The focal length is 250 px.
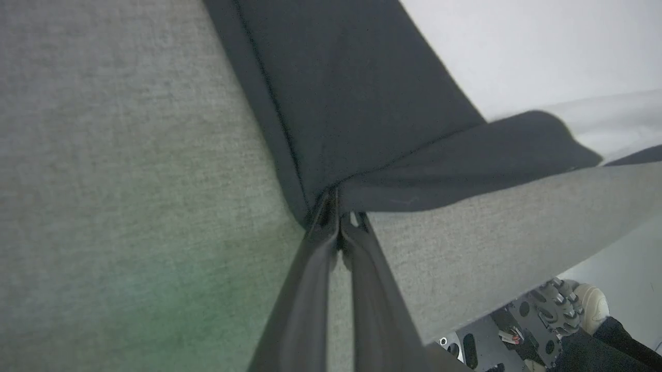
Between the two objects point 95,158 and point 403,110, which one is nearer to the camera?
point 95,158

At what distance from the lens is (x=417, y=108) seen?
0.129 metres

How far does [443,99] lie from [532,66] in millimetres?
73

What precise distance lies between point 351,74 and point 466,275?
121mm

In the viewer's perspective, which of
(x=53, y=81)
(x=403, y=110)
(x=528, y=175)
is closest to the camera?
(x=53, y=81)

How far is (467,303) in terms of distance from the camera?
13.7 centimetres

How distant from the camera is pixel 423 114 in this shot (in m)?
0.130

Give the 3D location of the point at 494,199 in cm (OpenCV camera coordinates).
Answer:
(9.4, 1.3, 14.2)

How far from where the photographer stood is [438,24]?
134 mm

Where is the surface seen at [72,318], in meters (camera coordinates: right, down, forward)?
(-0.089, 0.050, 0.084)

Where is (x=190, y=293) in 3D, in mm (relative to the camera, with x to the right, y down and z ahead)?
(-51, 44, 93)

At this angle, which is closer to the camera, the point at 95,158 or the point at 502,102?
the point at 95,158

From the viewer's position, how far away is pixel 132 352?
89 mm

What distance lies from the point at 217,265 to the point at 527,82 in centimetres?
19.3

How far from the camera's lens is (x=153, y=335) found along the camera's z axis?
3.58 inches

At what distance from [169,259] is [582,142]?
0.240 metres

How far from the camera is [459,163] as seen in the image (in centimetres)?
13.2

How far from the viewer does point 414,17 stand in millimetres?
130

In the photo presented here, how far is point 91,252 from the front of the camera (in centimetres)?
8.5

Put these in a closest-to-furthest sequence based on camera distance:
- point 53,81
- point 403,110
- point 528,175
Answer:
point 53,81, point 403,110, point 528,175

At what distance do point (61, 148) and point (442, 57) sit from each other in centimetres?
16.9

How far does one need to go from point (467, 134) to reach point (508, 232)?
6.3 cm
